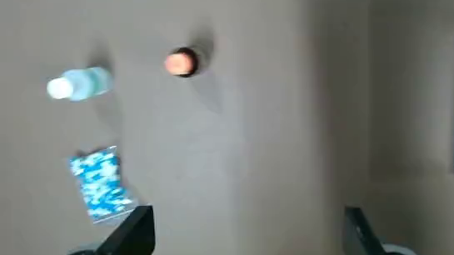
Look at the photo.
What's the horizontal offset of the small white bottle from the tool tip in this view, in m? 0.271 left
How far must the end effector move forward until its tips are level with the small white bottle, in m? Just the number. 0.312
